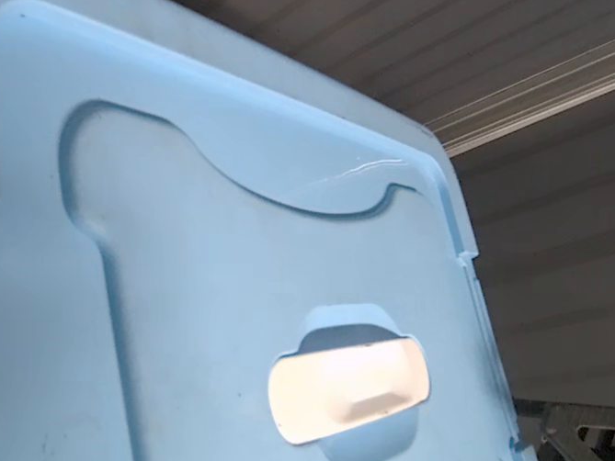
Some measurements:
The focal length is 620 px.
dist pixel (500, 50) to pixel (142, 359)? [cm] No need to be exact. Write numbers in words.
sixty-one centimetres

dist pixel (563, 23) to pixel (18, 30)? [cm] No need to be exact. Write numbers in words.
sixty-one centimetres

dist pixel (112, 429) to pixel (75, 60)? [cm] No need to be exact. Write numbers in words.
nine centimetres

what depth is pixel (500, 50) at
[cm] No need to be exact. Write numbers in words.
sixty-seven centimetres

